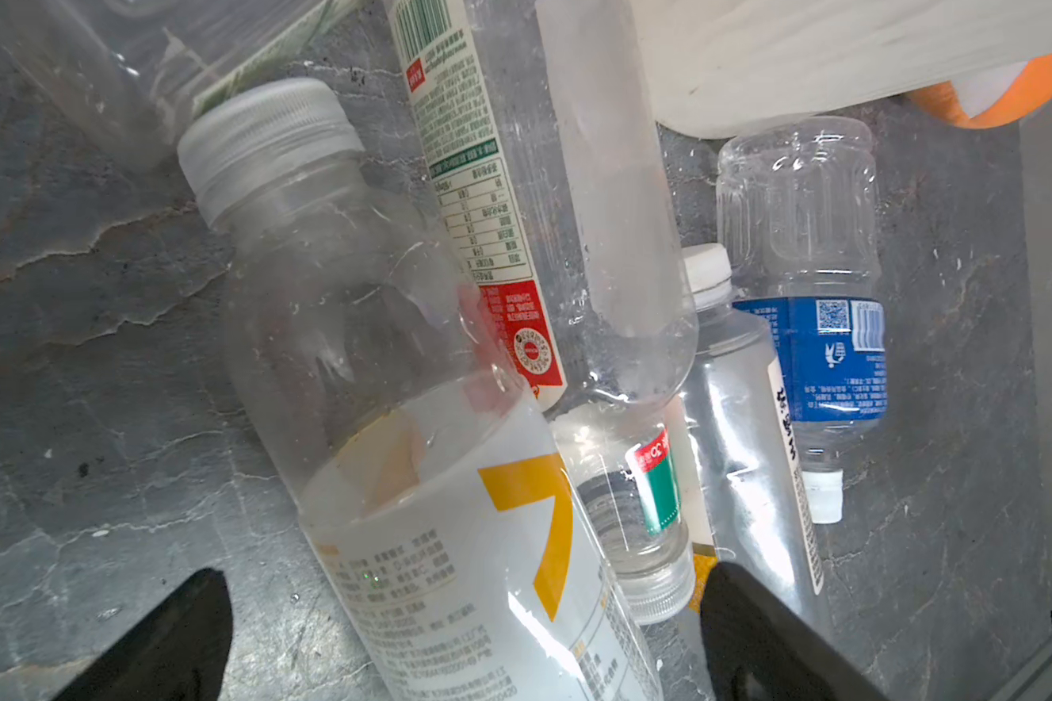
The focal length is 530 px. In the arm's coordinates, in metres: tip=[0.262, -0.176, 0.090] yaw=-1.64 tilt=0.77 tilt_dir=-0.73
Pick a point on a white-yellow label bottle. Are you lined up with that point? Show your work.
White-yellow label bottle: at (451, 507)
Where the gripper would land if it went straight down: (417, 573)
Offset right in the image ≈ 0.006 m
Offset up in the image ≈ 0.012 m
Image right, in the arm's axes = (cos(yaw), sin(yaw)) = (cos(-1.64), sin(-1.64)) = (-0.069, -0.998)
Image up, in the arm's axes = (-sin(yaw), cos(yaw)) = (0.998, -0.069)
Move = offset right × image right + offset up × image up = 0.006 × (-0.069, -0.998) + 0.012 × (0.998, -0.069) = (0.012, -0.007) m
New position = tip + move = (0.262, -0.176) + (0.012, -0.007) = (0.274, -0.183) m
Distance to move = √(0.012² + (-0.007)²) = 0.014 m
Lined up (within 0.02 m)? 0.014 < 0.02, so yes
